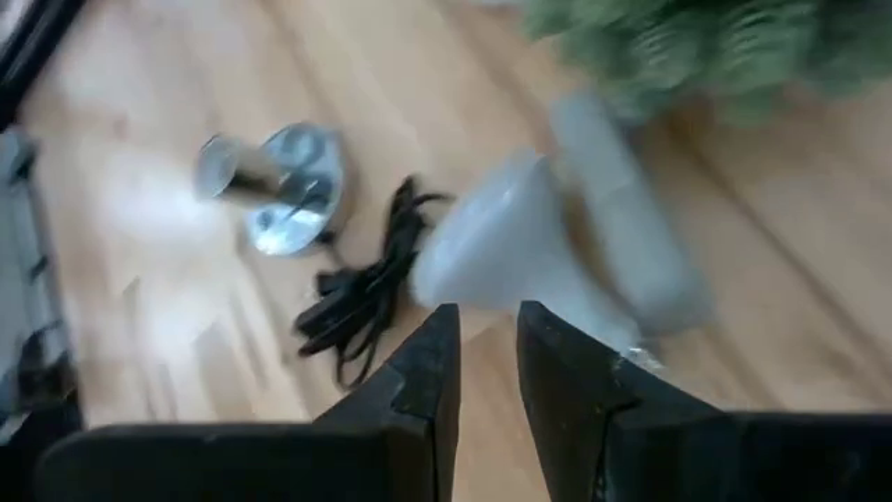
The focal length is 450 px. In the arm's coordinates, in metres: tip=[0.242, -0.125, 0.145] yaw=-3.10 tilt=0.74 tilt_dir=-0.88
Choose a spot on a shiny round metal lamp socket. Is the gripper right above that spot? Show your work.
Shiny round metal lamp socket: pixel (283, 179)
Going straight down, the gripper lands at: (605, 335)
Offset right in the picture ≈ -0.204 m
Offset up in the picture ≈ 0.111 m
Picture right, in the arm's axes = (cos(yaw), sin(yaw)) = (cos(-3.10), sin(-3.10)) = (-0.999, -0.042)
Picture up, in the arm's axes = (-sin(yaw), cos(yaw)) = (0.042, -0.999)
Move = offset right × picture right + offset up × picture up = -0.204 × (-0.999, -0.042) + 0.111 × (0.042, -0.999) = (0.208, -0.102) m
Target = tip + move = (0.242, -0.125) + (0.208, -0.102) = (0.450, -0.227) m
Distance to move = √(0.208² + (-0.102)²) = 0.232 m
Lined up (within 0.02 m)? 0.232 ≥ 0.02, so no
